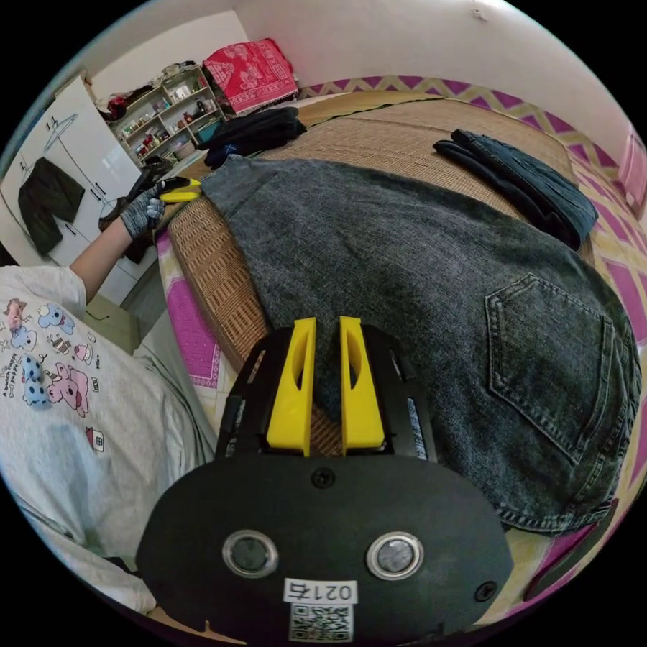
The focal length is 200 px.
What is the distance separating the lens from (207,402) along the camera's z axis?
234 mm

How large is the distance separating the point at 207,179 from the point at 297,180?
456 mm

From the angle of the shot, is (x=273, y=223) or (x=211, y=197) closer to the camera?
(x=273, y=223)

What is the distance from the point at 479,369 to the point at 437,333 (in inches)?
2.08

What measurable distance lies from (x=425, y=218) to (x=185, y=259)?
0.468 metres

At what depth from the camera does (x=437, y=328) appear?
0.173 meters

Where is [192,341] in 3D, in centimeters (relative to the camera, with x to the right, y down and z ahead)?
(-21.0, 3.0, 28.7)

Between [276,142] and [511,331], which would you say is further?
[276,142]

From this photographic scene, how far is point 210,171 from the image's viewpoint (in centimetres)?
68.5

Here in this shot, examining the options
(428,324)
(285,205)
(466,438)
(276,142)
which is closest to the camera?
(466,438)

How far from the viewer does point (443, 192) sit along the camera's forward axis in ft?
0.834

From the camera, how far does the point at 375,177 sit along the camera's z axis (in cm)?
32.2

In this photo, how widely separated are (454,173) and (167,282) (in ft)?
2.193

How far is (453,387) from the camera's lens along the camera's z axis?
0.489 feet

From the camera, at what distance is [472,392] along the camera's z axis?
142mm

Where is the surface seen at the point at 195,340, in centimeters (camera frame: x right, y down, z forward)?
(-20.1, 2.7, 28.5)

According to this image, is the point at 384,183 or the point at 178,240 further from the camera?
the point at 178,240

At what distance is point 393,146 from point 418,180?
0.811 feet

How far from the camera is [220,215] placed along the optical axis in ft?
1.376

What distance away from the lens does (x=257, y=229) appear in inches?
12.94

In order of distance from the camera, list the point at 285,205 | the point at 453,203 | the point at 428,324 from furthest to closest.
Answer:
the point at 285,205 → the point at 453,203 → the point at 428,324

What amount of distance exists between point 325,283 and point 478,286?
179 millimetres

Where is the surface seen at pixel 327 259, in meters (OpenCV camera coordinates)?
(0.005, -0.084, 0.260)
